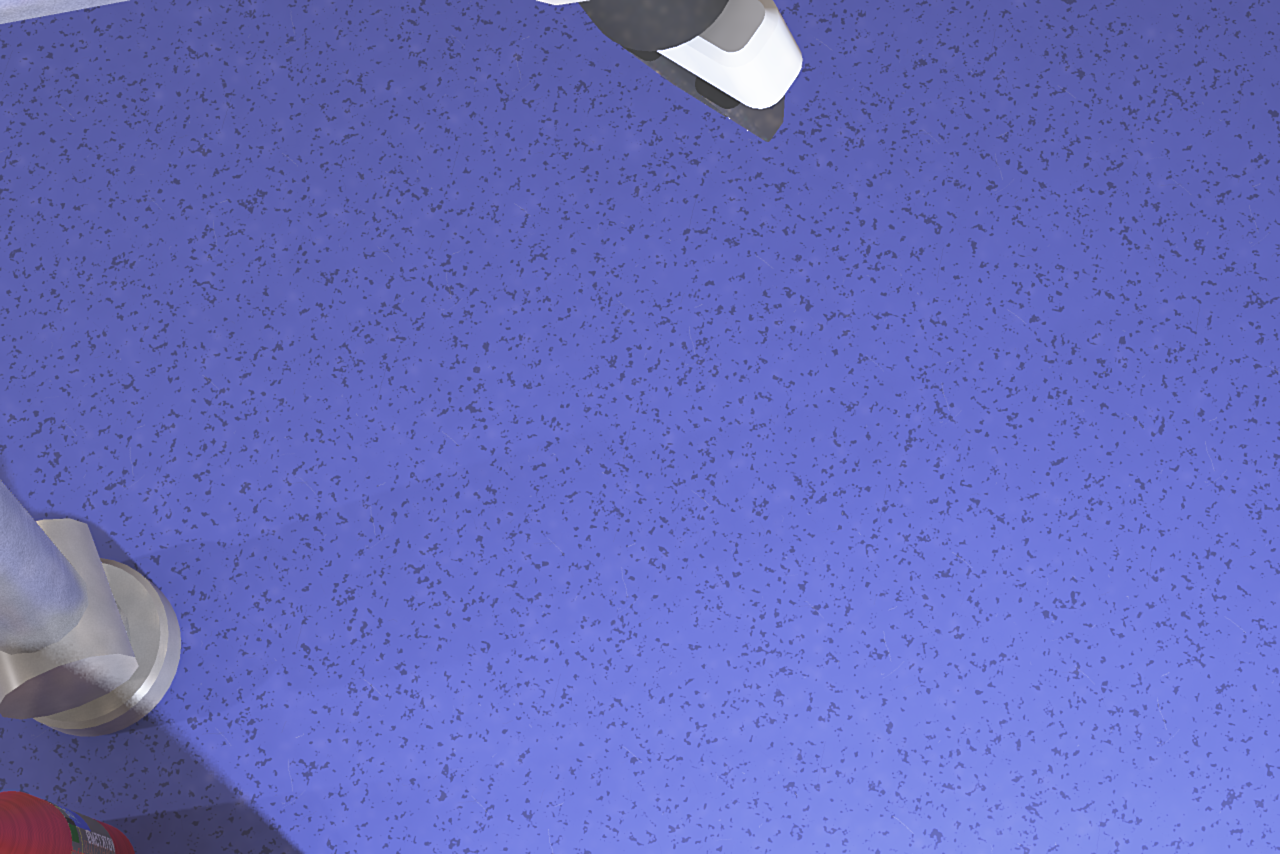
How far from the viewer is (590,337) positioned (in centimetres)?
129.9

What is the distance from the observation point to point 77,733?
122.0 cm

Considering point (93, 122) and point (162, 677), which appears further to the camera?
point (93, 122)

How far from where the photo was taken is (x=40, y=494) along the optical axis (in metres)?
1.291

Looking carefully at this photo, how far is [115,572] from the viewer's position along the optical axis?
4.043ft

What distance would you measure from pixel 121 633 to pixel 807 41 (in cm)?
62.6

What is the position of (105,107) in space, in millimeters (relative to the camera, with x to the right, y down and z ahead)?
(-389, -232, 1386)

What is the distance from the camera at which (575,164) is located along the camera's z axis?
4.405 feet

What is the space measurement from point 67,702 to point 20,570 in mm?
181

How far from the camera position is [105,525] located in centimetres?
128.1

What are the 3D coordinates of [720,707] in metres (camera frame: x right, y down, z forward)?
(0.051, 0.178, 1.210)

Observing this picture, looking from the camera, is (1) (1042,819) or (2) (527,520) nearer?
(1) (1042,819)

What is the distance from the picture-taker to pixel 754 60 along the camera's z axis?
2.620ft

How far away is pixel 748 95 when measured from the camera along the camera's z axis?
32.67 inches

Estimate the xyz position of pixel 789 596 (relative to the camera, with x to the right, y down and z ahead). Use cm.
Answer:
(9.7, 10.9, 123.0)

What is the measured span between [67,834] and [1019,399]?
654 millimetres

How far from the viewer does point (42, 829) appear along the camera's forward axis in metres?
1.065

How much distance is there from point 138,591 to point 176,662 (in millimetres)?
53

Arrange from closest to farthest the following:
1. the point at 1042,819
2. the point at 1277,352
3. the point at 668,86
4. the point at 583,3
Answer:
the point at 583,3 → the point at 1042,819 → the point at 1277,352 → the point at 668,86

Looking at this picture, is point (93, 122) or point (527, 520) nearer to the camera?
point (527, 520)

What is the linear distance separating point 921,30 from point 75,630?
2.322ft

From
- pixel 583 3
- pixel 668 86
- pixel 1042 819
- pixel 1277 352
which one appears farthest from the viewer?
pixel 668 86

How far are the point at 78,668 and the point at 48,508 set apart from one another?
196mm
